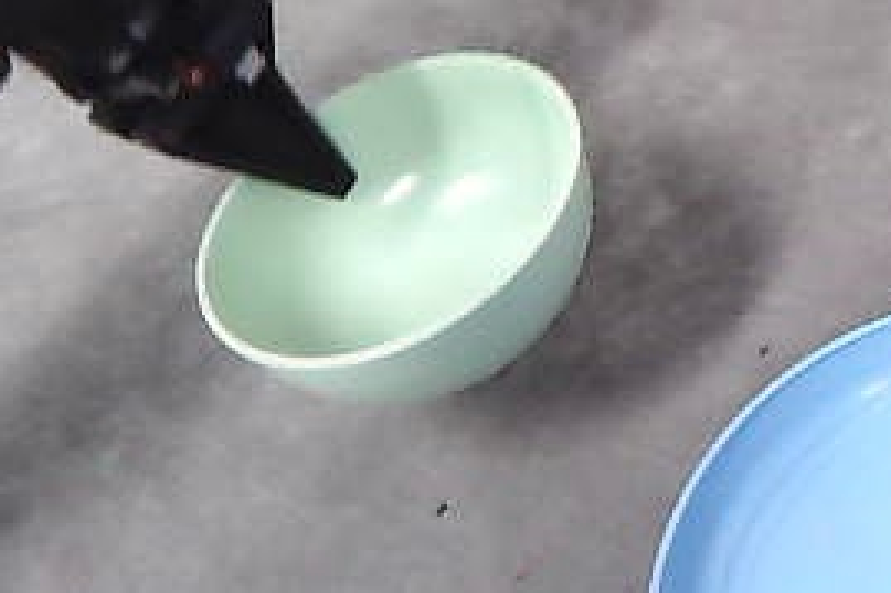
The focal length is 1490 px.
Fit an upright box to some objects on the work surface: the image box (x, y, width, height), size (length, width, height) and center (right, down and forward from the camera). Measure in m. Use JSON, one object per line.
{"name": "light green bowl", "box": [195, 53, 398, 348], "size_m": [0.136, 0.134, 0.081], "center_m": [-0.001, -0.013, 0.522]}

